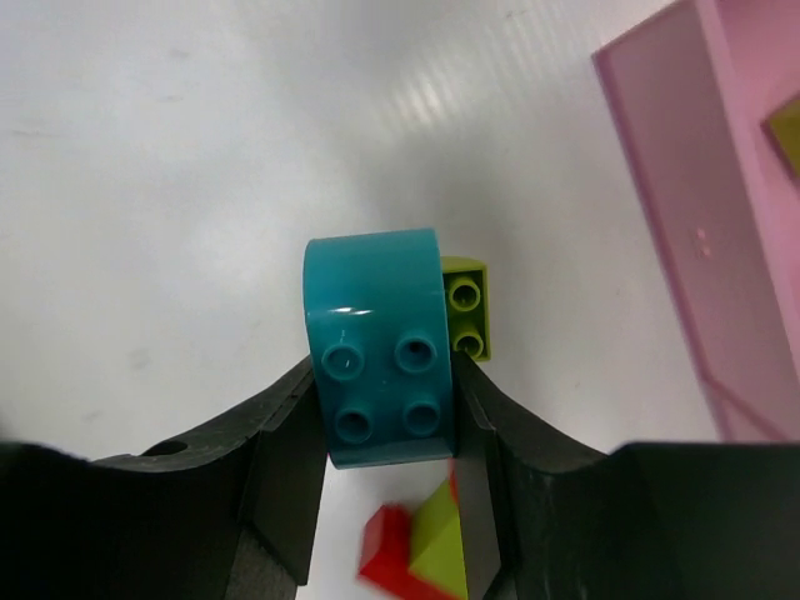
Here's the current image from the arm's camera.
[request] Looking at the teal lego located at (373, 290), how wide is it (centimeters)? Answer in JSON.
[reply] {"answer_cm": 3.2}
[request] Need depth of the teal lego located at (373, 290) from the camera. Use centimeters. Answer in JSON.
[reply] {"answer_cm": 11.3}
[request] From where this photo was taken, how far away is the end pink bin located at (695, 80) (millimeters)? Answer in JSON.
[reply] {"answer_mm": 126}
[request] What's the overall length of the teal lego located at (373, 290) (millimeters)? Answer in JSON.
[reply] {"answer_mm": 58}
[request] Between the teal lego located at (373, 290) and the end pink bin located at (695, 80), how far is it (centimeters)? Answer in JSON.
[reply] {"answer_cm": 10.0}
